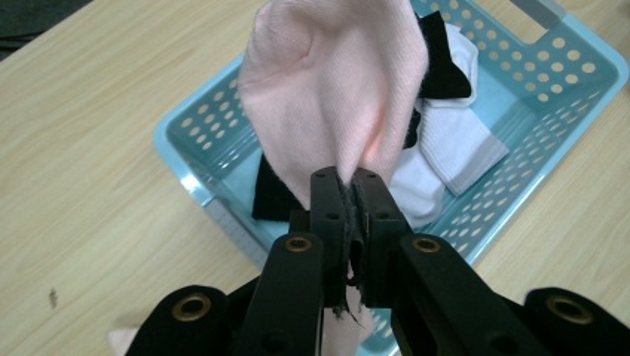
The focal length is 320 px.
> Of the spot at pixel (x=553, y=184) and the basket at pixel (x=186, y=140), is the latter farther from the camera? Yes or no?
no
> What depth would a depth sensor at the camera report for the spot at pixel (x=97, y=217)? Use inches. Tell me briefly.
The distance from the camera to the spot at pixel (x=97, y=217) is 11.2 inches.
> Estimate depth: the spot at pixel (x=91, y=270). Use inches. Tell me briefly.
The camera sees the spot at pixel (x=91, y=270) at a depth of 10.8 inches.
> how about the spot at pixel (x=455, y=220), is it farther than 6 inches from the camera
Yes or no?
yes
